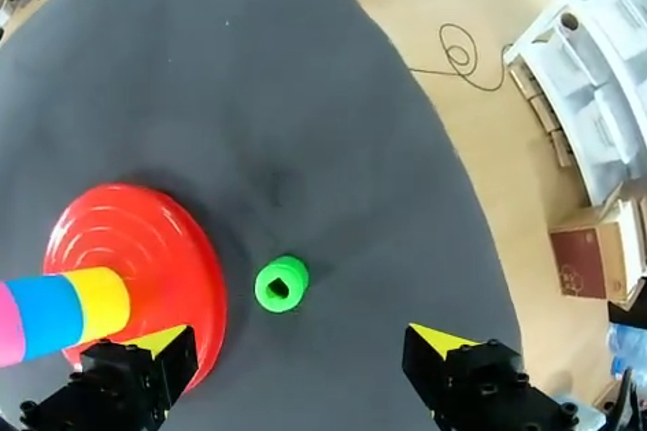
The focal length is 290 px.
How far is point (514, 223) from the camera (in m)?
0.961
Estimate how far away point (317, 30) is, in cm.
19.9
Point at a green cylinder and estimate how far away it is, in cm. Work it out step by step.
Location: (283, 283)
Endpoints: (265, 266), (301, 302)
Apparent span = sqrt((301 - 265)^2 + (302 - 266)^2) = 51 px
True span: about 2.5 cm
Distance = focal length * true span / apparent span = 290 * 2.5 / 51 = 14.2 cm
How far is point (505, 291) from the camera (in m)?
0.181
